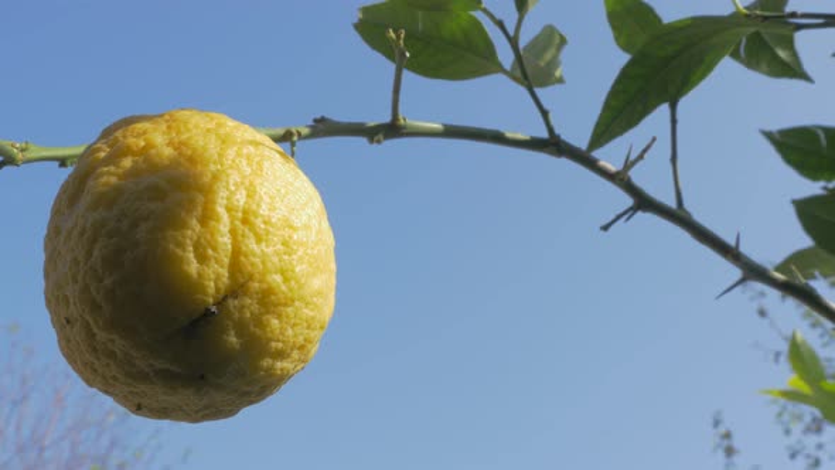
How far apart, point to point, are the lemon at 188,265 and the green leaf at 670,68 in inches? Format: JSON -> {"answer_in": 6.4}
For the log: distance between the leaf stem at 524,70 and point 135,357 in inches? Format: JSON -> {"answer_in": 5.9}
Where along the depth axis is the leaf stem at 524,70, counting from the camera in inches? Format: JSON -> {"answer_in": 15.0}
What's the distance from my viewpoint to point 176,339 in inches? Format: JSON -> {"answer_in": 12.4}
Which is the far one, the lemon or point 750,51? Format: JSON -> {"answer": "point 750,51"}
What is the distance between the camera and the green leaf at 670,68 in inches? Format: JSON -> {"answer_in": 14.7}
